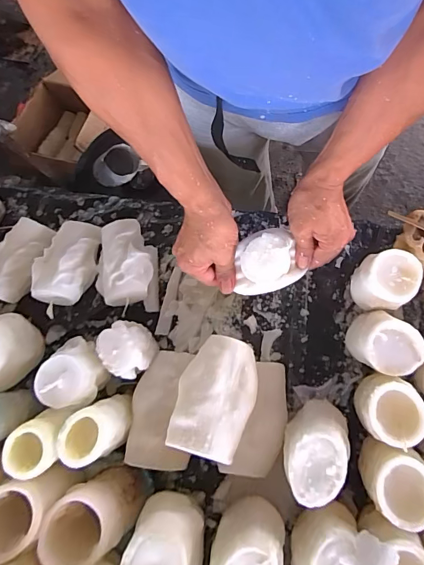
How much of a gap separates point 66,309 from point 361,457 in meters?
0.420

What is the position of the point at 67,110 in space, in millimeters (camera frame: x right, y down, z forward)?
(-506, -616, 1340)

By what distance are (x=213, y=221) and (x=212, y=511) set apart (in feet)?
1.110

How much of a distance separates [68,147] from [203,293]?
3.347 ft

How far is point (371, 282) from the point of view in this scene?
17.45 inches

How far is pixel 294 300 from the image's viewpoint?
56.1 cm

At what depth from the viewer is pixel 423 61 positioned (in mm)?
290

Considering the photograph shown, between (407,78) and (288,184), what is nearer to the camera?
(407,78)

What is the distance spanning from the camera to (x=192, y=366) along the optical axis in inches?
19.77

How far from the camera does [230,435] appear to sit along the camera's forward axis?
471mm

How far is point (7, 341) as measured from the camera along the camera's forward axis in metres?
0.518

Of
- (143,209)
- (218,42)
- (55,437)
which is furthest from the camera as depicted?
(143,209)

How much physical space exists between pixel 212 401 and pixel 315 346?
0.165 m

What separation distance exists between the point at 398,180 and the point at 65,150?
1124mm

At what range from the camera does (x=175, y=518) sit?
1.544 feet

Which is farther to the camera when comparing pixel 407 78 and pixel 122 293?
pixel 122 293

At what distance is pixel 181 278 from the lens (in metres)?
0.583

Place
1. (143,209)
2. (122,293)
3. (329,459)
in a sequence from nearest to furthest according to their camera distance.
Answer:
(329,459)
(122,293)
(143,209)

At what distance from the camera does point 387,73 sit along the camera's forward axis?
12.56 inches

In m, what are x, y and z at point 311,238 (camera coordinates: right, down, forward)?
(0.125, -0.060, 0.477)

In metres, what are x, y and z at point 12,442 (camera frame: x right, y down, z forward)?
(-0.196, 0.146, 0.492)

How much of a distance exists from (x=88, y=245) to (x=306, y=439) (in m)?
0.362

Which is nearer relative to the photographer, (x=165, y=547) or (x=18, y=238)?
(x=165, y=547)
